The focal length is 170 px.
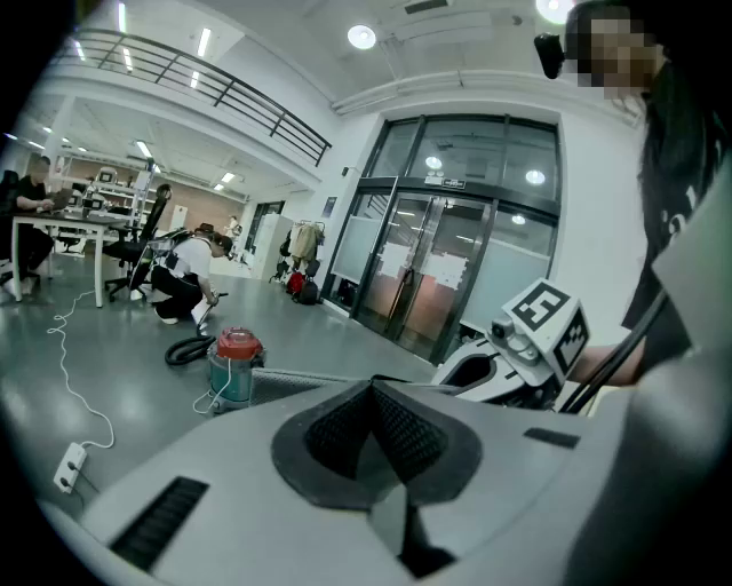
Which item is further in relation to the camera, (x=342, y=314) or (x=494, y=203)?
(x=342, y=314)

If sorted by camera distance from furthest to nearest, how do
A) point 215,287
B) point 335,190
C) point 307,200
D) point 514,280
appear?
point 307,200 > point 335,190 > point 215,287 > point 514,280

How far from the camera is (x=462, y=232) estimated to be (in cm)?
222.7

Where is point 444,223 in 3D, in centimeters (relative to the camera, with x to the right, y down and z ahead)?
(113.6, -103.1, 237.8)

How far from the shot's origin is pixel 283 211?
475.1cm

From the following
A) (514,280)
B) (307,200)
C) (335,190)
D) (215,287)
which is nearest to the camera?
(514,280)

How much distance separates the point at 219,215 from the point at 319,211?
6.419 metres

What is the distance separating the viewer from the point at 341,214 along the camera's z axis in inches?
131.35

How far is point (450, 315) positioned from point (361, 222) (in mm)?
2355

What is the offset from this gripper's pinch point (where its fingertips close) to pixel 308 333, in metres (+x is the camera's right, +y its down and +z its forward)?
(-0.766, 0.467, 1.957)

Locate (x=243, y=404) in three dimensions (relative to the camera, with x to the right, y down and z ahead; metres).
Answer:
(-0.700, 0.627, 0.735)

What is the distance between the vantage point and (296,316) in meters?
2.465

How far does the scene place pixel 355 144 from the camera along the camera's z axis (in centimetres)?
317.4

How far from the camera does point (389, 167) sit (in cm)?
309.6

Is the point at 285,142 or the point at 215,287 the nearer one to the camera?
the point at 215,287

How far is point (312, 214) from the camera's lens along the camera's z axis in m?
3.694

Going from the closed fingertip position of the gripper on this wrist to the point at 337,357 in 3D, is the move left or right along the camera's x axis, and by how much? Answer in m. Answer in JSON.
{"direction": "left", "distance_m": 0.340}

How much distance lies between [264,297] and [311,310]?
33.72 inches

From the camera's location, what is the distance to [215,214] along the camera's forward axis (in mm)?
5865

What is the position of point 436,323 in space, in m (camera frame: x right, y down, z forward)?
(0.973, 0.450, 2.374)

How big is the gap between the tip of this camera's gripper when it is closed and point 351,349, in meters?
2.088

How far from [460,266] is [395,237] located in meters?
1.171

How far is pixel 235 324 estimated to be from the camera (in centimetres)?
157.9

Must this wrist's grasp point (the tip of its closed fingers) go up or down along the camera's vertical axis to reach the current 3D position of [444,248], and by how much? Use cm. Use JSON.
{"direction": "up", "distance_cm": 68.7}

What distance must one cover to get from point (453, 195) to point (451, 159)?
88.2 cm

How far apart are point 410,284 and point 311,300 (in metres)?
1.828
